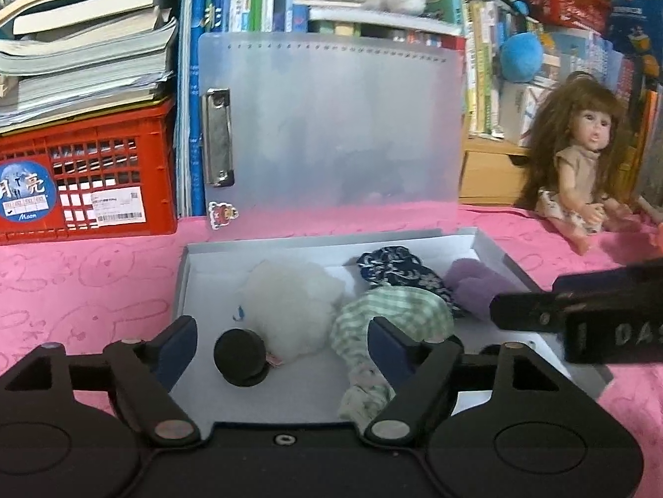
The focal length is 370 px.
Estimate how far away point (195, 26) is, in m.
0.328
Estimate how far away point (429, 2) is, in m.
0.424
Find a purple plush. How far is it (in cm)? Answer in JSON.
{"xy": [474, 287], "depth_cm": 26.4}
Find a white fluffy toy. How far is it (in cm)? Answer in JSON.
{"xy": [291, 311], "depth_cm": 24.2}
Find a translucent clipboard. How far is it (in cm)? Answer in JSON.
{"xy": [336, 124], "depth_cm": 39.8}
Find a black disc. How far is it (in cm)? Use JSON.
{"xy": [241, 357], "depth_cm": 22.4}
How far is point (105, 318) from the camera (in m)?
0.279
